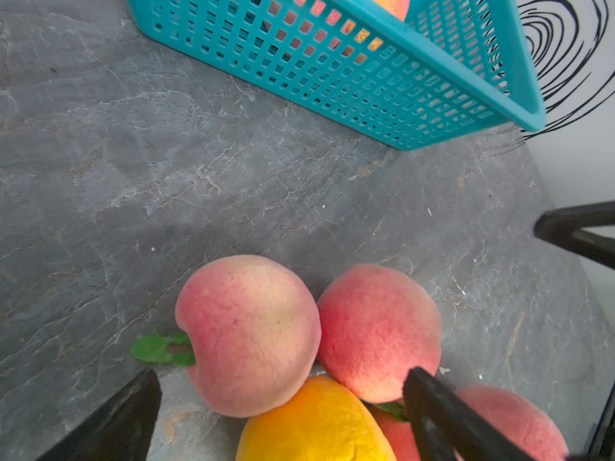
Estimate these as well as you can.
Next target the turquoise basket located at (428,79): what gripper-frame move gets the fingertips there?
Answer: right by 10.7 cm; up by 9.7 cm; forward by 15.2 cm
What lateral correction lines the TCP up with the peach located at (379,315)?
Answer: right by 5.3 cm
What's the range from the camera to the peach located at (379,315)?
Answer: roughly 13.9 cm
